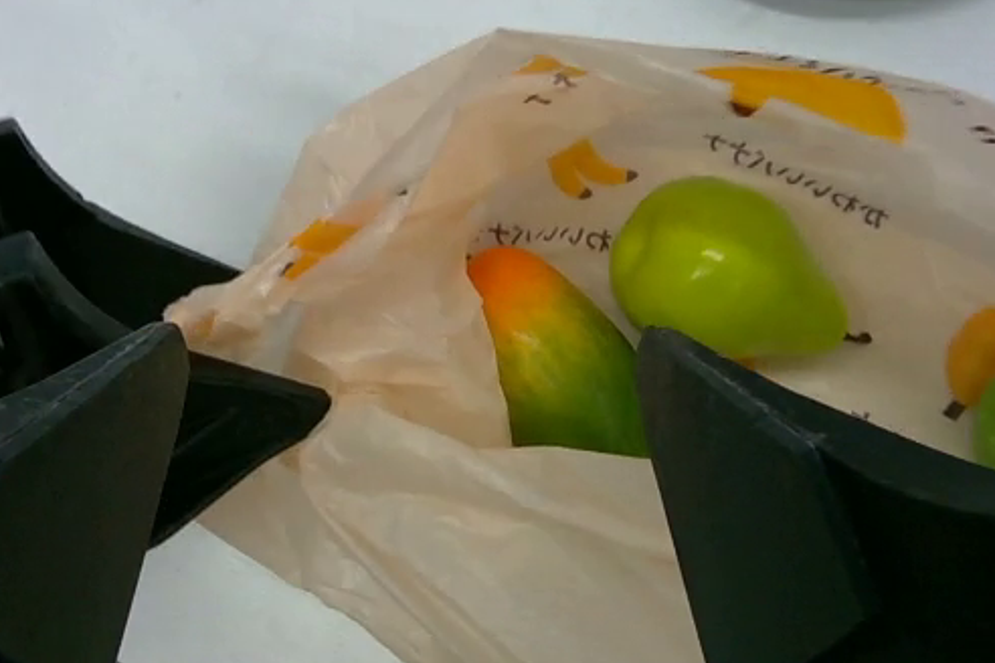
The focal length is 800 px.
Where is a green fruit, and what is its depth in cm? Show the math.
Pixel: (712, 263)
Opposite edges: (619, 233), (844, 306)
Apparent size = √((844 - 619)² + (306 - 233)²) = 237 px
Real size ≈ 8.1 cm
Distance from the camera = focal length × real size / apparent size = 800 × 8.1 / 237 = 27.3 cm
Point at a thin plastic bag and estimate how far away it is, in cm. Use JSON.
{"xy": [516, 571], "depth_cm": 24.1}
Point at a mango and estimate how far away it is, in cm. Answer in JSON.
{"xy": [565, 362], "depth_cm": 27.8}
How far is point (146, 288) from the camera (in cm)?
32.0
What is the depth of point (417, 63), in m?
0.413
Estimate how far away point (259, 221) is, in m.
0.417
